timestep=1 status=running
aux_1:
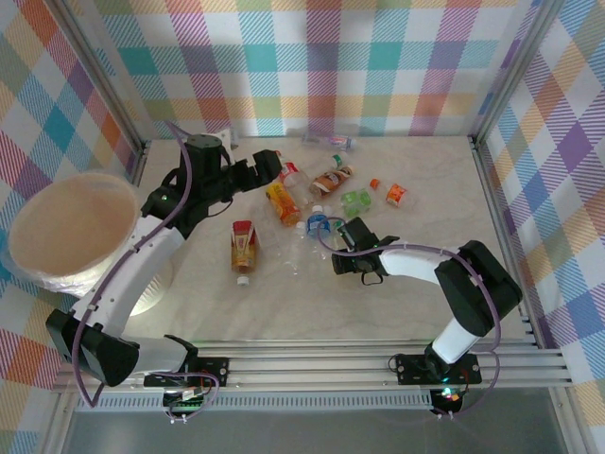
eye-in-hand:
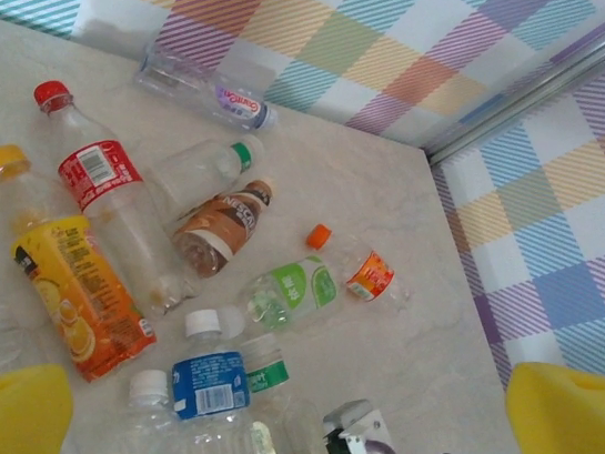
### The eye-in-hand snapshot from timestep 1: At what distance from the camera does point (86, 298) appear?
About 0.323 metres

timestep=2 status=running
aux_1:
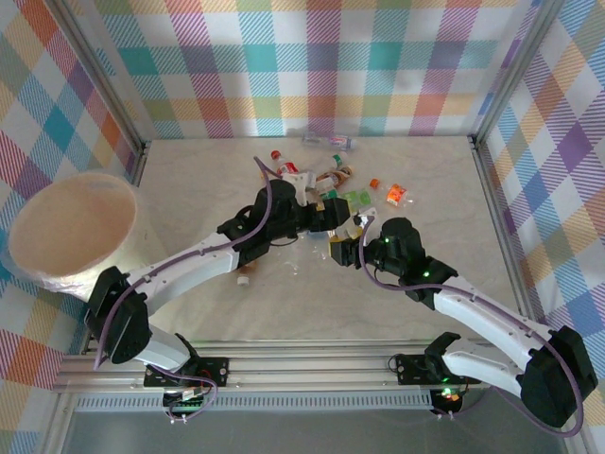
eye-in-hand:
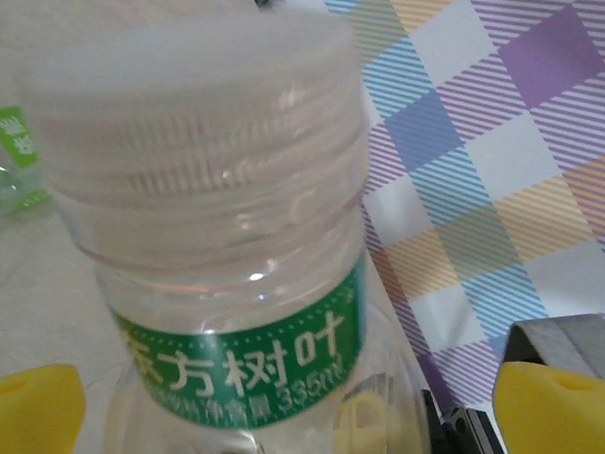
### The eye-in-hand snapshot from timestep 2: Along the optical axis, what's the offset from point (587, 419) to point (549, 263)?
About 0.501 metres

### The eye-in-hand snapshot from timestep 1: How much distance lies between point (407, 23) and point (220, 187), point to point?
About 0.337 metres

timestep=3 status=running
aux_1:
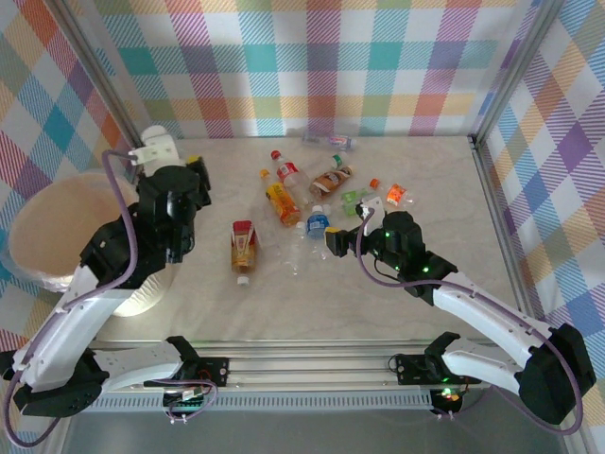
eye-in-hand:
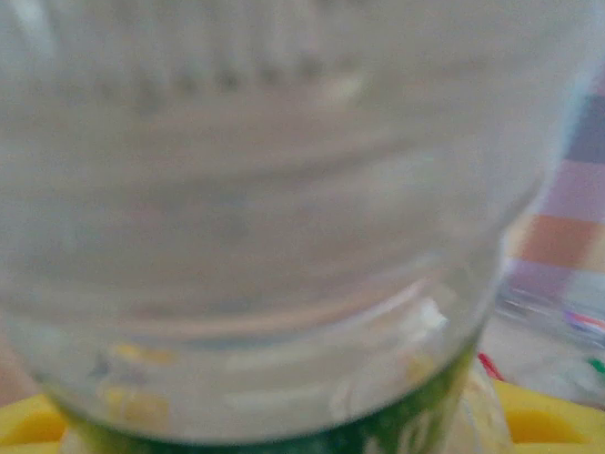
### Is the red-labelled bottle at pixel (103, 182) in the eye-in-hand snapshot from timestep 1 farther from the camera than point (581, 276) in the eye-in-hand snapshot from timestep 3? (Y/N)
N

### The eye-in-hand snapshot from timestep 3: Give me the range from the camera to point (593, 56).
About 0.496 metres

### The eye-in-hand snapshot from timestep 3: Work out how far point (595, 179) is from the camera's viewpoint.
About 0.580 metres

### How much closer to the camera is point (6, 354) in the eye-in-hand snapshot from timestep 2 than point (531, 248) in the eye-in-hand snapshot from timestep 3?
0.404 metres

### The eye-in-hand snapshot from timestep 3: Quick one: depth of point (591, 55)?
About 0.497 metres

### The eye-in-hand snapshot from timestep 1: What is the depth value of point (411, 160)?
About 0.828 metres

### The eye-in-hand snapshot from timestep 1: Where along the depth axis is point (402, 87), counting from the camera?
About 0.699 metres

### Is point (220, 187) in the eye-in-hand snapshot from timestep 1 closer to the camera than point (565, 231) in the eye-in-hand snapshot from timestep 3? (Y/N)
Y

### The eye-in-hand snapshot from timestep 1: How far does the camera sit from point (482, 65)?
About 0.689 metres

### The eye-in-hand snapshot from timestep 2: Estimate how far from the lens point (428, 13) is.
About 0.600 metres

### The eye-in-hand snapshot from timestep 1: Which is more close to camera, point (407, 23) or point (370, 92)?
Point (407, 23)

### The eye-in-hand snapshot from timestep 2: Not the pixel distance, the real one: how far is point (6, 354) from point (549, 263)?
About 0.589 metres

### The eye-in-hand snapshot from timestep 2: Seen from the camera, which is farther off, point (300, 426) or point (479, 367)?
Point (479, 367)

